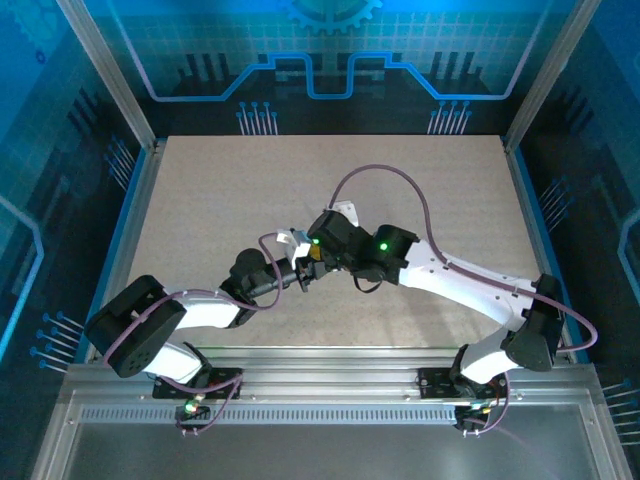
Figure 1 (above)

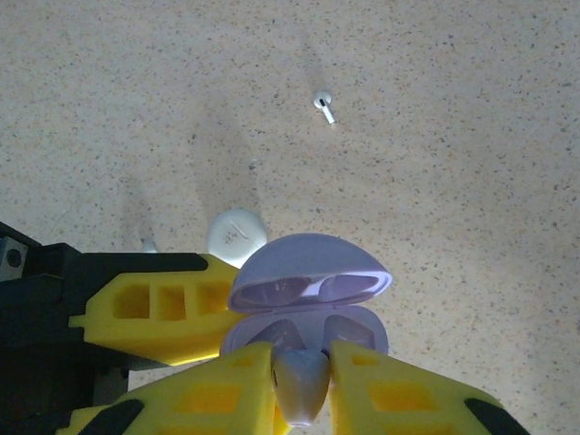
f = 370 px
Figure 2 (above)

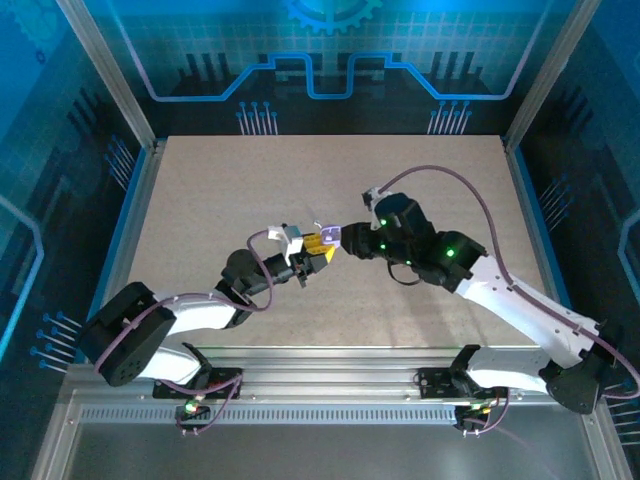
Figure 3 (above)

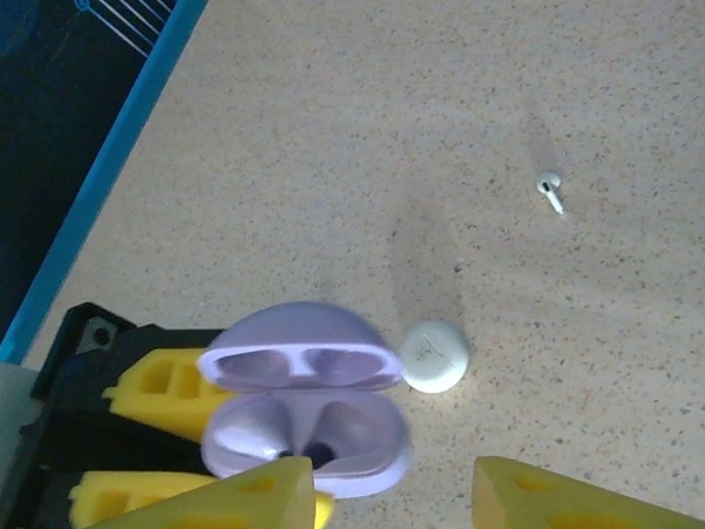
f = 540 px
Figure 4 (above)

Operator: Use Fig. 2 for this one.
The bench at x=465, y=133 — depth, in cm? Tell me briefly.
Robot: Roughly 32.0 centimetres.
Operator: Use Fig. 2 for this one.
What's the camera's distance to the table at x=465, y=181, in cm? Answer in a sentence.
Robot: The depth is 30.9 centimetres.
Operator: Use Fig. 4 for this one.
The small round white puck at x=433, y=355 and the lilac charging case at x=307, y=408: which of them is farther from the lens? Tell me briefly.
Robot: The small round white puck, by depth.
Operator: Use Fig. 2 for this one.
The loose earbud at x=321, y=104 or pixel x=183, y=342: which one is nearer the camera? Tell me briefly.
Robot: Pixel x=183, y=342.
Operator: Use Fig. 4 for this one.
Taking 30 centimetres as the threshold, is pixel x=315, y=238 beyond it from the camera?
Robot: Yes
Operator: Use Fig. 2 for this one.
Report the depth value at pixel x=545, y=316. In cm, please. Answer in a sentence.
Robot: It's 27.6 centimetres away.
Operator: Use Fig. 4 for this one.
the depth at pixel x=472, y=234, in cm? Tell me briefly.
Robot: About 39.4 centimetres.
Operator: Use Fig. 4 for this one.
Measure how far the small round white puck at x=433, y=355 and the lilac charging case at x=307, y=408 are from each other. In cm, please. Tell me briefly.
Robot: Straight line: 23.5 centimetres.
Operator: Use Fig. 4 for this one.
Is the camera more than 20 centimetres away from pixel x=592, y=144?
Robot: Yes
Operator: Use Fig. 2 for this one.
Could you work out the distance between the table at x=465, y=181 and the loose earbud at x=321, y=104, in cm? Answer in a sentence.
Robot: My estimate is 14.0 centimetres.
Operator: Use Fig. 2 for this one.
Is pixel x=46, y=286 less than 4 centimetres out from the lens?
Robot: No
